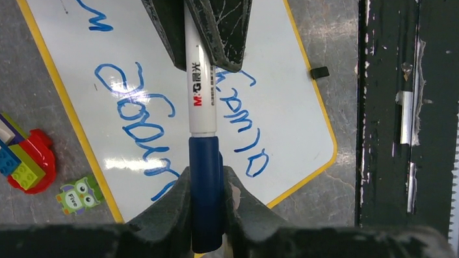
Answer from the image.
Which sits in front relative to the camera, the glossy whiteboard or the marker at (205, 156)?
The closer one is the marker.

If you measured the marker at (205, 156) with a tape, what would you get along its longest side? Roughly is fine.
My estimate is 0.07 metres.

